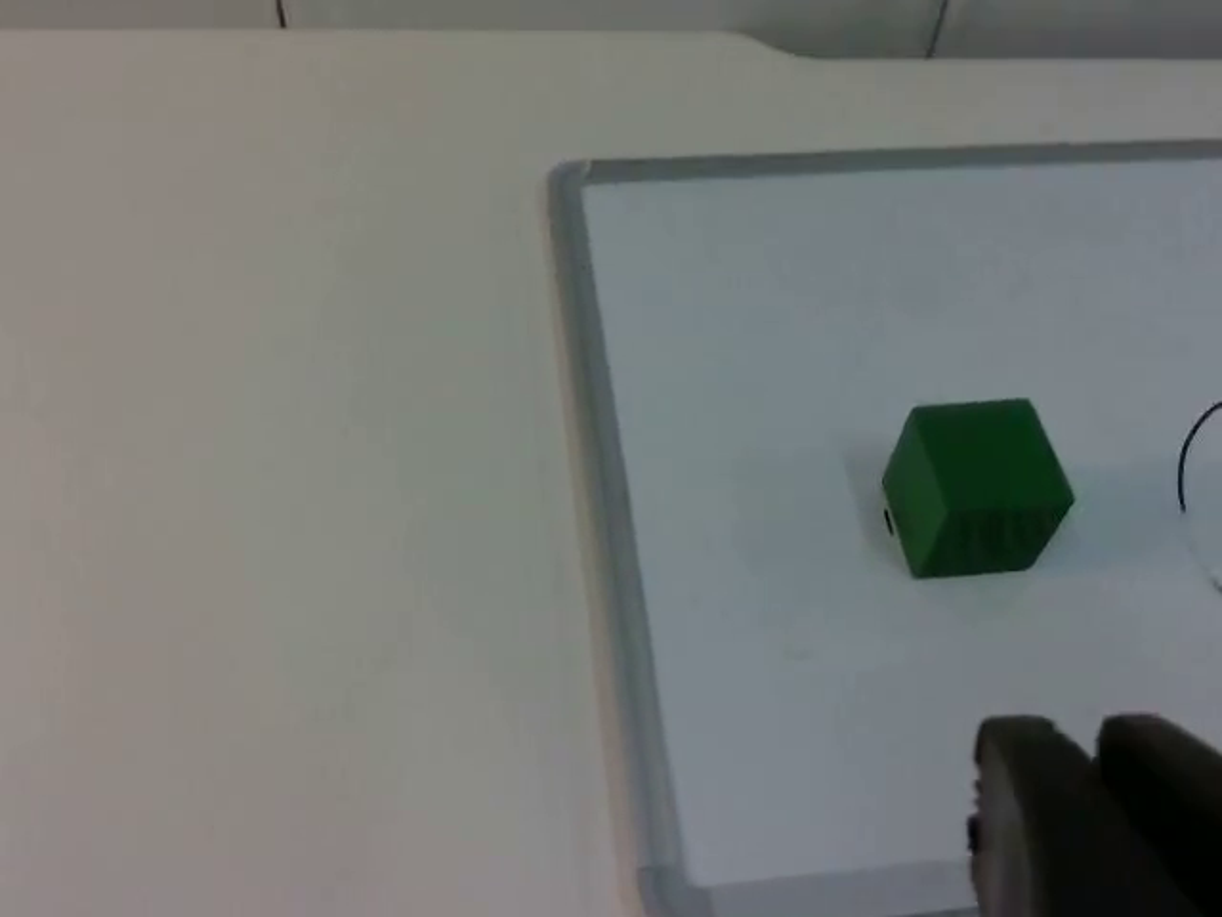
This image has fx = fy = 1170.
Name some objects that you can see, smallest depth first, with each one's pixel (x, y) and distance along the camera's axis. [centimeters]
green cube: [969, 488], 43.0 cm
whiteboard: [757, 342], 54.5 cm

